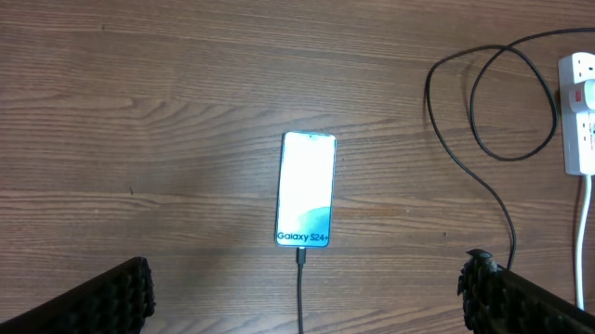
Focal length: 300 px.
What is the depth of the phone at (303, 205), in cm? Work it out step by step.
Real size ≈ 15.6 cm
Endpoints: (301, 246), (309, 133)
Apparent size = sqrt((309 - 301)^2 + (246 - 133)^2) = 113 px
Distance from the camera = focal length * real size / apparent size = 300 * 15.6 / 113 = 41.4 cm
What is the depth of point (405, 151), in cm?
45.9
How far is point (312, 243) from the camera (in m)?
0.414
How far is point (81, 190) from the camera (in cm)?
37.1
